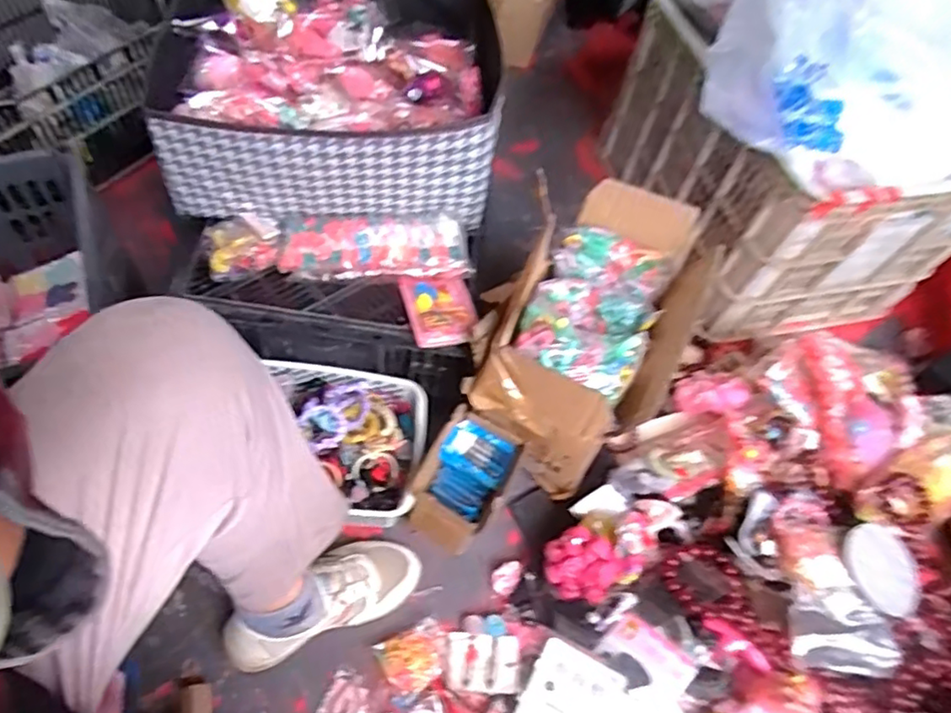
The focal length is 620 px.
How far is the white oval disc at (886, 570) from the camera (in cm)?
65.7
